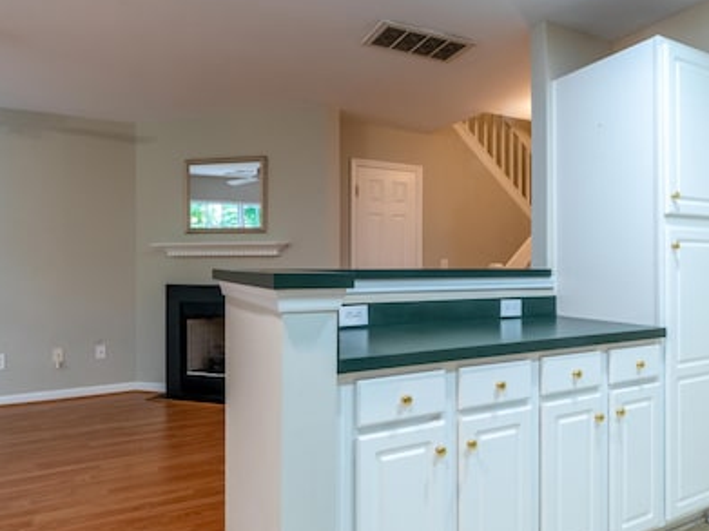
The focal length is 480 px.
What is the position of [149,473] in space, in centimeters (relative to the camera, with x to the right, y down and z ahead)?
(-113, 119, 307)

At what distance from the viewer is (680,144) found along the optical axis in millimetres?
1840

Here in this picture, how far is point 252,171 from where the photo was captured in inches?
177

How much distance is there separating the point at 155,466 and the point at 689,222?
322 centimetres

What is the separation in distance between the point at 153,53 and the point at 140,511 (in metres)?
2.65

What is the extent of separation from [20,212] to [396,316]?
4.09m

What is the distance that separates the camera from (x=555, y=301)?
2381mm

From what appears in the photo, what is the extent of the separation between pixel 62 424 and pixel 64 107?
8.60ft

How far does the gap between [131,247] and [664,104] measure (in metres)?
4.68

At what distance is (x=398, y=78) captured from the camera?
3461 mm

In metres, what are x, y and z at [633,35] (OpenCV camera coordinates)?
(1.58, -1.31, 2.46)

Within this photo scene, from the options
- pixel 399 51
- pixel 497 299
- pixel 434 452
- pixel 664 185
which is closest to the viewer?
pixel 434 452

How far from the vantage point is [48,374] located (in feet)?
15.8

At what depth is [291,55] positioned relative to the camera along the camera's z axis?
3185 millimetres

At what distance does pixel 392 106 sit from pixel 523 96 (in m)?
1.11

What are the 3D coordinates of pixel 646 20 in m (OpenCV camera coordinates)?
(1.57, -1.32, 2.32)

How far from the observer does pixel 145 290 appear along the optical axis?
5.01 metres

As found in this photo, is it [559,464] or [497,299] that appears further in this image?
[497,299]

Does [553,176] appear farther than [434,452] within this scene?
Yes

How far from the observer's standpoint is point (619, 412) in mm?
1737

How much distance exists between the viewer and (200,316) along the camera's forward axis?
15.6 feet

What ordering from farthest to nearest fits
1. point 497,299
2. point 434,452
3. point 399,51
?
point 399,51, point 497,299, point 434,452

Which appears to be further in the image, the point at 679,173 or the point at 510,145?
the point at 510,145
